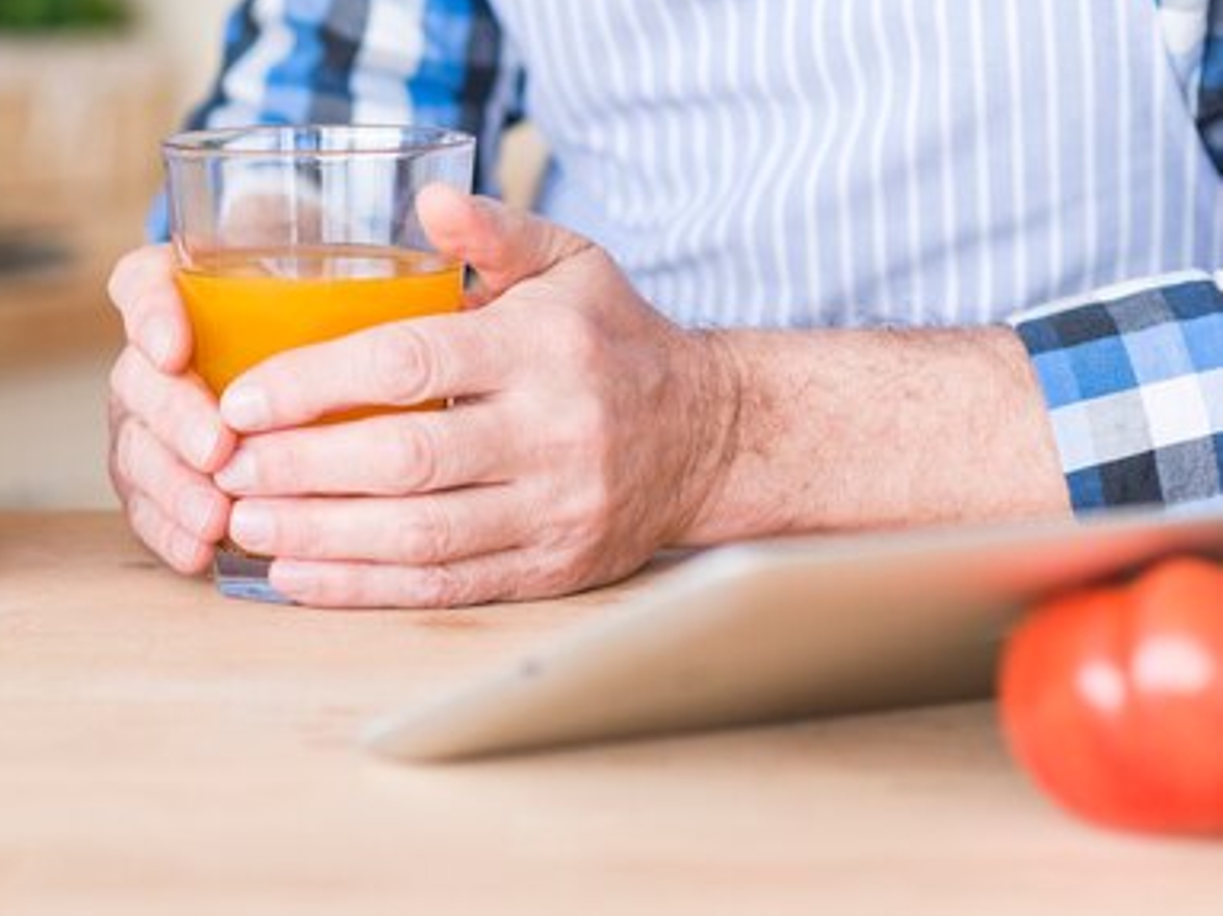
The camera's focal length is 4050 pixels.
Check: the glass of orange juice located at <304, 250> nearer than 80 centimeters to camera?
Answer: Nope
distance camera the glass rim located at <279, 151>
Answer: 108 centimeters
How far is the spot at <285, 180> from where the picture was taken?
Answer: 107 centimeters
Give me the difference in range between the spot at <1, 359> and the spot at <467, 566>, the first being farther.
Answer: 141 centimeters
